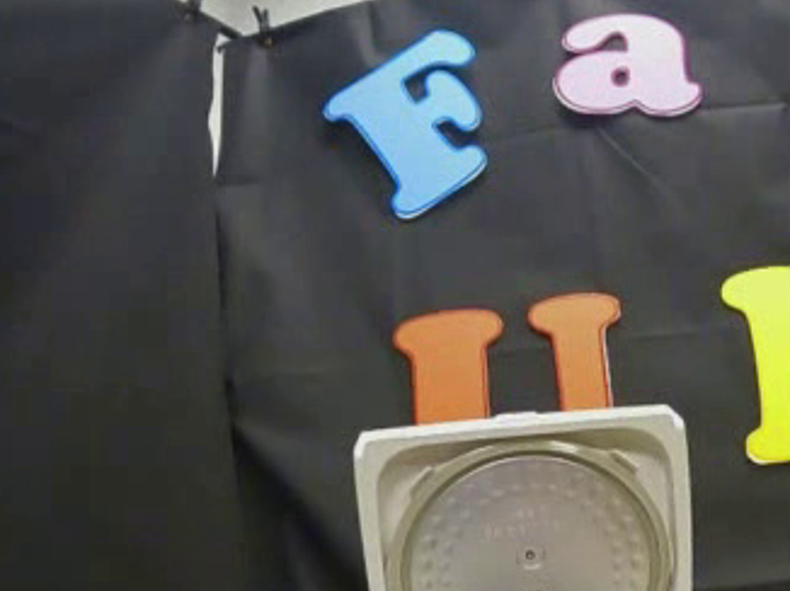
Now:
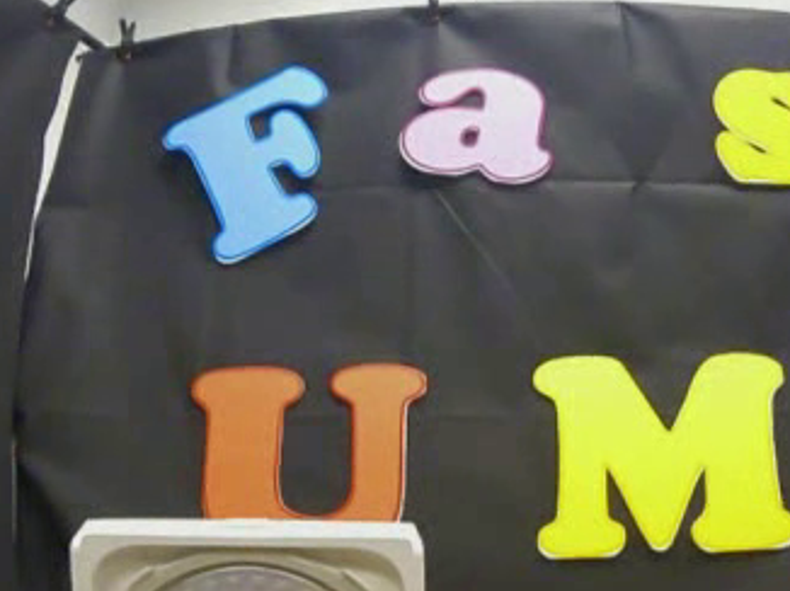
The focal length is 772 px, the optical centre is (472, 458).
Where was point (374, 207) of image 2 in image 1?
[542, 150]
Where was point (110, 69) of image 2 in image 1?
[253, 54]
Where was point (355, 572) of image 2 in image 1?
[622, 452]
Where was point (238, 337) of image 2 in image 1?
[431, 285]
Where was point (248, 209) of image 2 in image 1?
[419, 166]
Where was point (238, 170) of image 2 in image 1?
[403, 131]
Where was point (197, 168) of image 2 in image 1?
[362, 133]
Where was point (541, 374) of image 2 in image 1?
[728, 288]
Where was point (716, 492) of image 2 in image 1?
out of view
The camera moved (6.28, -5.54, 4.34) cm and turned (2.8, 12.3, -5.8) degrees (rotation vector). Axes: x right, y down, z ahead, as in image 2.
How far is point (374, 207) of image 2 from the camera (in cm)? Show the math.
Same point in image 1: (542, 150)
Lens distortion: too large to triangulate
Depth ≈ 102.3 cm
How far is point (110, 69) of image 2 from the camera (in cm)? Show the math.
Same point in image 1: (253, 54)
Lens distortion: too large to triangulate
Depth ≈ 105.4 cm
